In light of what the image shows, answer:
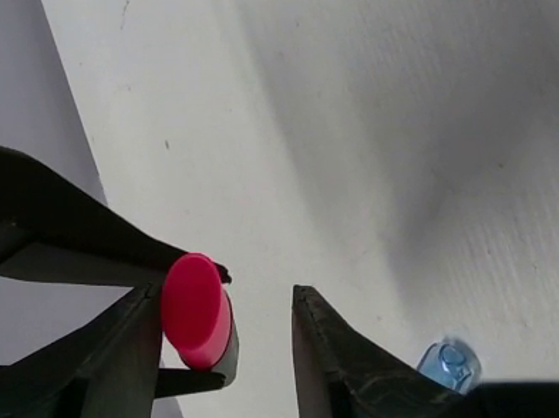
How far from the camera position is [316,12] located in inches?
10.20

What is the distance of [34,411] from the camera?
6.3 cm

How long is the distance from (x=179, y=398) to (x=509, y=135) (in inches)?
20.60

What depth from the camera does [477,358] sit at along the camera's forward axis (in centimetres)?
23.6

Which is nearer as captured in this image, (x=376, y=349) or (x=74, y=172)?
(x=376, y=349)

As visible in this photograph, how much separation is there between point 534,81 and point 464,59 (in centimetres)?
2.7

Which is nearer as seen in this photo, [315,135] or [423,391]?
[423,391]

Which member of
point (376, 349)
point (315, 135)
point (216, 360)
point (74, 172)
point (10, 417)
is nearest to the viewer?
point (10, 417)

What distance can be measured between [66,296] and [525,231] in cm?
54.8

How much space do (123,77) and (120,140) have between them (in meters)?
0.075

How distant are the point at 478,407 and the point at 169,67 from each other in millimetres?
394

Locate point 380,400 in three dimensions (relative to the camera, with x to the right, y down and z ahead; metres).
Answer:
(0.013, 0.025, 0.072)

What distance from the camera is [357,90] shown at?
9.91 inches

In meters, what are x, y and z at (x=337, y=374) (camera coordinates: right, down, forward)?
(0.009, 0.025, 0.084)

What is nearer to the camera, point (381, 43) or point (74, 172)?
point (381, 43)

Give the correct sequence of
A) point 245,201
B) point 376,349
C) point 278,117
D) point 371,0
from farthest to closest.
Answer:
point 245,201 > point 278,117 > point 371,0 > point 376,349

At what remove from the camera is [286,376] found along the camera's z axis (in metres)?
0.384

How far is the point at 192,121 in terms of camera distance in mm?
395

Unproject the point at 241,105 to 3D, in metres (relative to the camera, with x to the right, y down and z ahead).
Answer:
(-0.023, -0.061, 0.335)

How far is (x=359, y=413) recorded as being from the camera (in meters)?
0.063

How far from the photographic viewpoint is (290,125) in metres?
0.299

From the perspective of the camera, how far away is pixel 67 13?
56.3cm

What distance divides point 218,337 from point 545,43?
13.3cm
